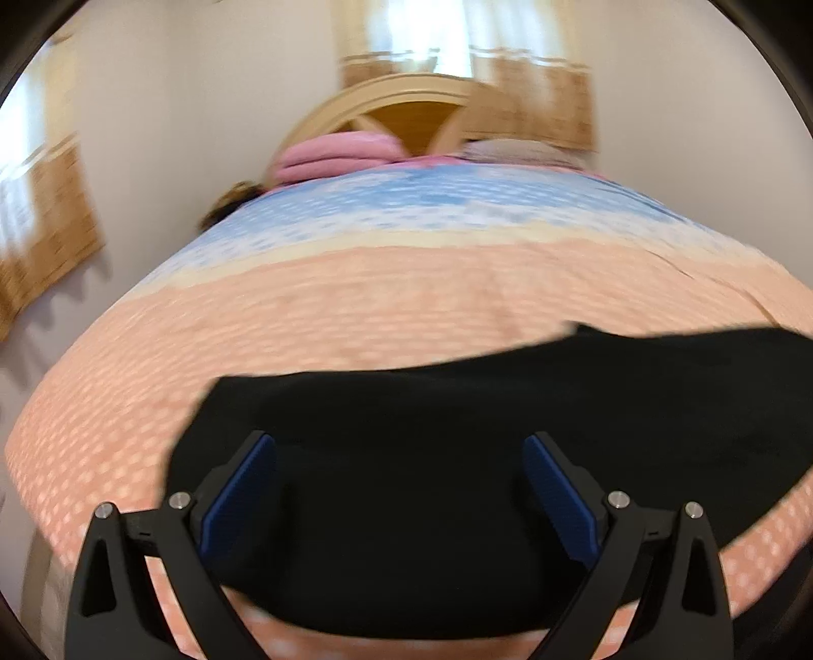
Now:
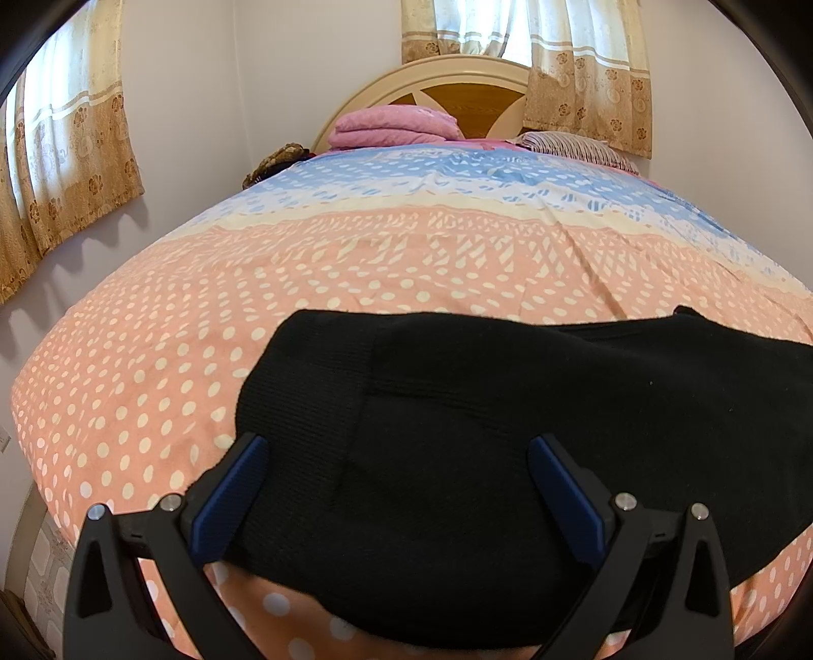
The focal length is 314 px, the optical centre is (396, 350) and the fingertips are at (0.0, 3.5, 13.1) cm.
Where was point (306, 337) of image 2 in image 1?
[230, 396]
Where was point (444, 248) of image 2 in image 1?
[360, 292]
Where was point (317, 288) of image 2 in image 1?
[247, 347]
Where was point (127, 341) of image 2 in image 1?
[101, 405]
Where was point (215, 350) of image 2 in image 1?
[168, 411]
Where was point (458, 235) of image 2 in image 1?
[372, 277]
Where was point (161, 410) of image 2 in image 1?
[133, 463]
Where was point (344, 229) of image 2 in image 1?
[274, 283]
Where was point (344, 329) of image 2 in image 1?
[265, 387]
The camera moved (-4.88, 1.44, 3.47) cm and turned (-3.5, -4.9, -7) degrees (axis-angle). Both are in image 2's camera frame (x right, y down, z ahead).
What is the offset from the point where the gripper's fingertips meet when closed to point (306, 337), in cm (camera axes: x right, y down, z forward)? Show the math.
Match in image 1: (230, 396)
Lens distortion: too large to triangulate
Estimated depth ≈ 13.7 cm
Right of the camera ≈ -4.1 cm
Down from the camera ≈ -0.6 cm
Offset = (right, down, depth) − fingertips = (-4.1, -0.6, 13.7) − (0.0, 3.5, 13.1) = (-4.1, -4.1, 0.6) cm
Between the fingers? no
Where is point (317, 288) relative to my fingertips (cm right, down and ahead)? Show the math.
Match in image 1: (247, 347)
Lens distortion: too large to triangulate
Estimated depth ≈ 22.7 cm
Right of the camera ≈ -5.9 cm
Down from the camera ≈ -4.7 cm
Offset = (right, down, depth) − fingertips = (-5.9, -4.7, 22.7) − (0.0, 3.5, 13.1) = (-5.9, -8.2, 9.6) cm
Between the fingers? no
